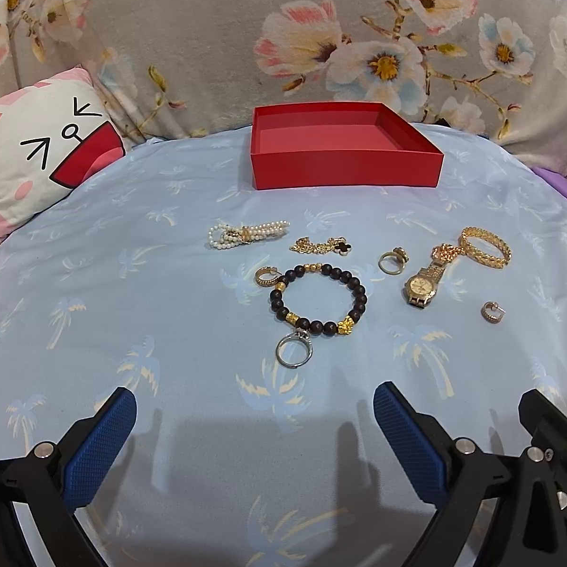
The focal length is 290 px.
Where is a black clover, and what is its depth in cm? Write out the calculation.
Position in the image: (324, 246)
Opposite edges: (293, 244), (351, 247)
Size in the image = sqrt((351 - 293)^2 + (247 - 244)^2) = 58 px
Actual size ≈ 4.8 cm
Distance from the camera = focal length * actual size / size in the image = 290 * 4.8 / 58 = 24.0 cm
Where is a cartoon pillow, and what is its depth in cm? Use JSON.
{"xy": [34, 150], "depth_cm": 37.3}
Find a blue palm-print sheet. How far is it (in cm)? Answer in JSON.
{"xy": [63, 259], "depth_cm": 27.5}
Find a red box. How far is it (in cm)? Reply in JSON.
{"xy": [342, 169], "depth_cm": 30.4}
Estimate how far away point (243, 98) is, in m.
0.52
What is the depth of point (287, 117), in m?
0.46
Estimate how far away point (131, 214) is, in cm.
33.2
